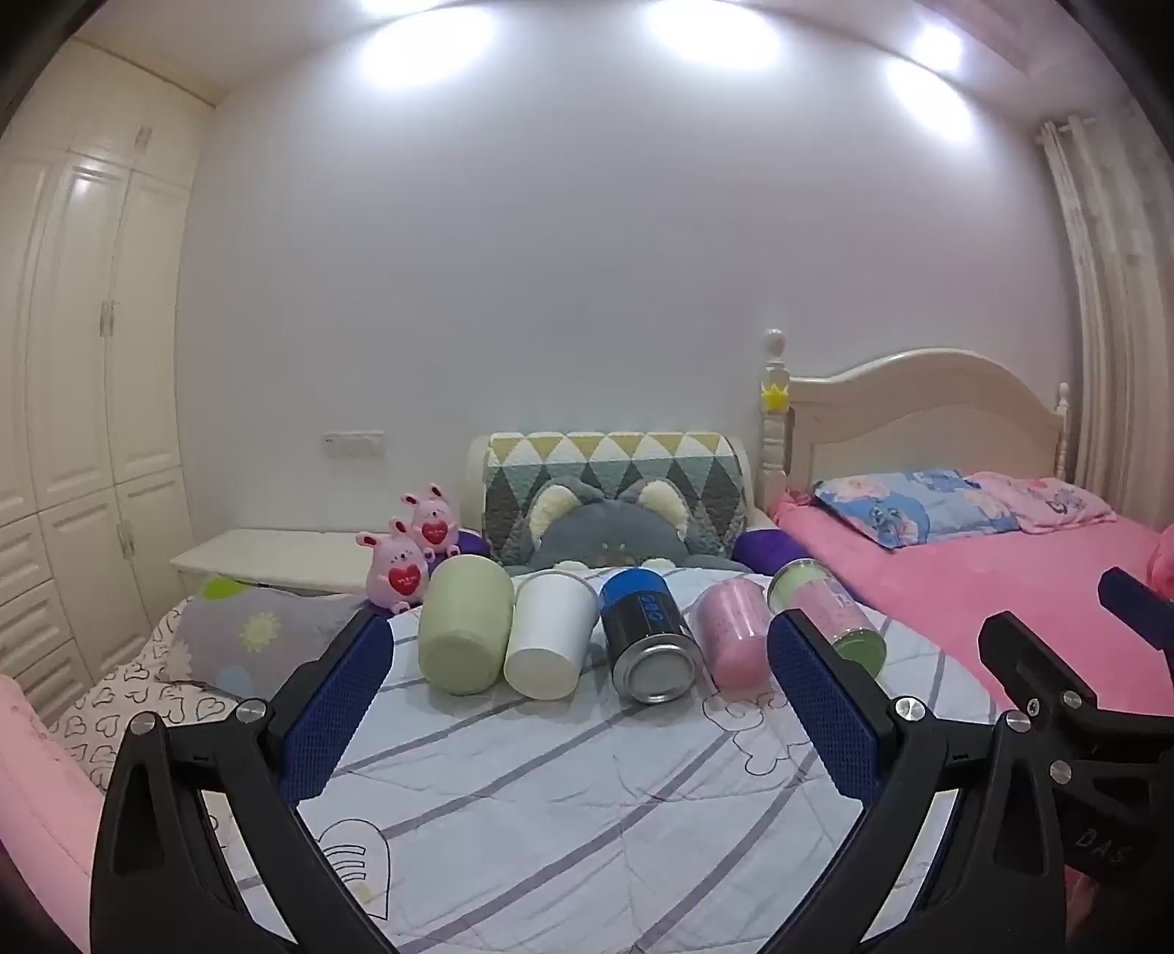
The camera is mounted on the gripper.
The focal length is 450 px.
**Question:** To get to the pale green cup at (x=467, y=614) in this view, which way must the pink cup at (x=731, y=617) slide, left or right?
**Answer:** left

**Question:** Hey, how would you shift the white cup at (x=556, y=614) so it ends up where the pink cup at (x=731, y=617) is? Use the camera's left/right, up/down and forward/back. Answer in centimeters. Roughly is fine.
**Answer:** right by 13 centimeters, down by 0 centimeters, back by 1 centimeter

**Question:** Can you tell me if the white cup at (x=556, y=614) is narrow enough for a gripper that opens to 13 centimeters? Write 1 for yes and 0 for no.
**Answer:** 1

